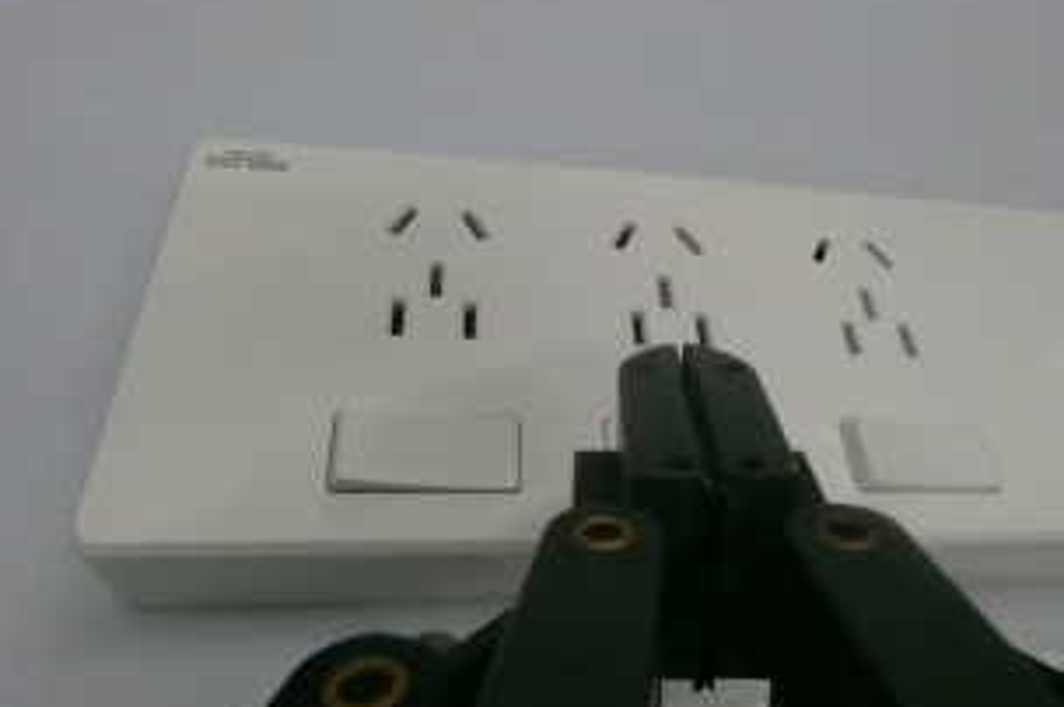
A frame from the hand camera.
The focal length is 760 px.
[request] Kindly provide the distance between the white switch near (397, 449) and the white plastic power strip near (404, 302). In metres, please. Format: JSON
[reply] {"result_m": 0.030}
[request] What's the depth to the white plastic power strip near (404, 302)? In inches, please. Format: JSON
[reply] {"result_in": 5.3}
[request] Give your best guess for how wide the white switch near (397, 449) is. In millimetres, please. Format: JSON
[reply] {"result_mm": 13}
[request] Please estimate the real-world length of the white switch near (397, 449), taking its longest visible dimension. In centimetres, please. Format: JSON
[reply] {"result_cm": 2.8}
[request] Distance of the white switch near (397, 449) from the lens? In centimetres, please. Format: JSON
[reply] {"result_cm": 11.8}
